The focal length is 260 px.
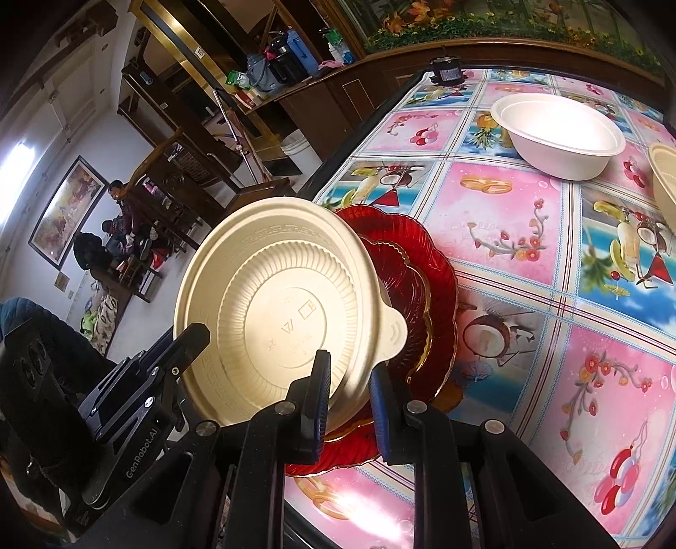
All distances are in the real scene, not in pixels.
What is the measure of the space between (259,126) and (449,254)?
216.2 centimetres

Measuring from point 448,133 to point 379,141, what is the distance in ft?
0.347

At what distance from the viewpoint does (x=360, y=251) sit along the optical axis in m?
0.119

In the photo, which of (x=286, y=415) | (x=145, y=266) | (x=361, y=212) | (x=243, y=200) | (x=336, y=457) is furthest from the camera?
(x=145, y=266)

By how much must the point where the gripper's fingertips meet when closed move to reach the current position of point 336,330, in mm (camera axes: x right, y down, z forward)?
(-6, -13, 27)

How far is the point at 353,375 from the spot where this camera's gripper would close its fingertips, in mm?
20

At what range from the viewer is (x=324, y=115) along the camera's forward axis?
1306mm

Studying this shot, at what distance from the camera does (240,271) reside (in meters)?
0.181

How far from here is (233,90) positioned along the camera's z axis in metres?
1.379

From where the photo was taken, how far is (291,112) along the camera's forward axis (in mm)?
1373

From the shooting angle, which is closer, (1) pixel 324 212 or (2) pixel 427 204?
(1) pixel 324 212

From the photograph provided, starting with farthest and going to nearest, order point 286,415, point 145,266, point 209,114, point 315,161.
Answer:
1. point 209,114
2. point 145,266
3. point 315,161
4. point 286,415

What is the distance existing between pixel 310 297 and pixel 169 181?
1.224 metres

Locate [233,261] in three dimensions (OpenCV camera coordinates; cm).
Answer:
(-8.1, -2.1, 17.6)

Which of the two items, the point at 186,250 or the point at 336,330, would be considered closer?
the point at 336,330

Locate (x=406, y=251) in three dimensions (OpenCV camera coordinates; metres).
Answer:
(0.044, -0.028, 0.180)

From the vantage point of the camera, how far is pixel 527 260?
16.4 centimetres

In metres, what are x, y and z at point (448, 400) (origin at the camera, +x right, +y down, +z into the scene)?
(0.067, 0.070, 0.148)

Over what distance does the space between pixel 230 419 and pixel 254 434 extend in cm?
9.9

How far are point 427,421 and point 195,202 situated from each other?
4.319 ft

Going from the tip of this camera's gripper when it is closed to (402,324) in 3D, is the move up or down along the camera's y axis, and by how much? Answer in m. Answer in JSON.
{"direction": "up", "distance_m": 0.022}

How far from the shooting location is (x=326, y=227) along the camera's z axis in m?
0.132

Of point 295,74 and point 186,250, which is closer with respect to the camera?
point 295,74

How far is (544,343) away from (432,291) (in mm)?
88

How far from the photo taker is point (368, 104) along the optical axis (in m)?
1.200

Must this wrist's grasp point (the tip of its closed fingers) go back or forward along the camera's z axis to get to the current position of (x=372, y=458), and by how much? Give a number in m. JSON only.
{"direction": "back", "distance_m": 0.021}

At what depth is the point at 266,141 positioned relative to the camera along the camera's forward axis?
6.161 ft
